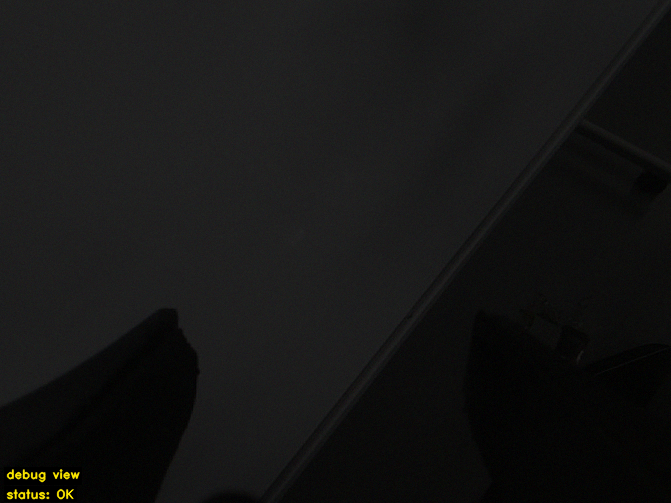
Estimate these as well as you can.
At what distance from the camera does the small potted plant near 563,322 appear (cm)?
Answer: 109.5 centimeters.
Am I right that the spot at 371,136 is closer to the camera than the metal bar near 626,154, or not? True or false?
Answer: True.
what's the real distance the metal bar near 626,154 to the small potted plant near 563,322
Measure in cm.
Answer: 38.1 centimeters.
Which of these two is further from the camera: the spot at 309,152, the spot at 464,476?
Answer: The spot at 464,476.
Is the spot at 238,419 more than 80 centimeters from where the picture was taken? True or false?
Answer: False.
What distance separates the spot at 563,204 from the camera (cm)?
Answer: 117.4 centimeters.
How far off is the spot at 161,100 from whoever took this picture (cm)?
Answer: 29.3 centimeters.
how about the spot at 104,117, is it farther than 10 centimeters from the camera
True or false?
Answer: True.
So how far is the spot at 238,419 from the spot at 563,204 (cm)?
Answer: 99.2 centimeters.
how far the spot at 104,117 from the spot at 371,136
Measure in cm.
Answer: 17.8 centimeters.
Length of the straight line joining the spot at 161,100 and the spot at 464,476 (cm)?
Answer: 95.8 centimeters.
